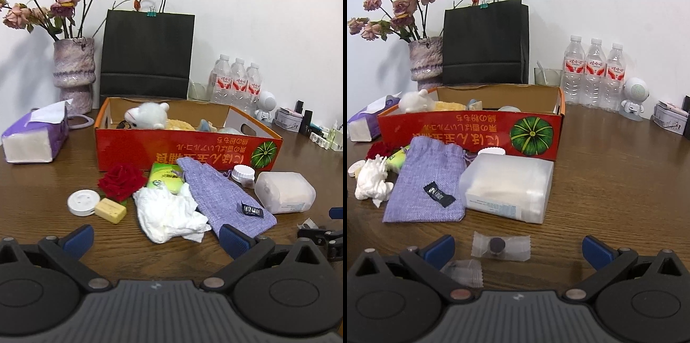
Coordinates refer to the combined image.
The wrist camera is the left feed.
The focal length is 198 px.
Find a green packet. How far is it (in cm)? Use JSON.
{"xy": [166, 178], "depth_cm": 26.1}
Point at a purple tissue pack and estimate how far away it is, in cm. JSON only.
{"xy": [34, 137], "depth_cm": 27.9}
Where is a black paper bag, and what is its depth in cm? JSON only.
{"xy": [147, 55], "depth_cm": 48.1}
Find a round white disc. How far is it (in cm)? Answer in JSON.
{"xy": [83, 202], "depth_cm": 22.7}
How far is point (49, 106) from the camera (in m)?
0.320
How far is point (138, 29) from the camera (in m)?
0.439
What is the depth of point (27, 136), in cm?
27.4
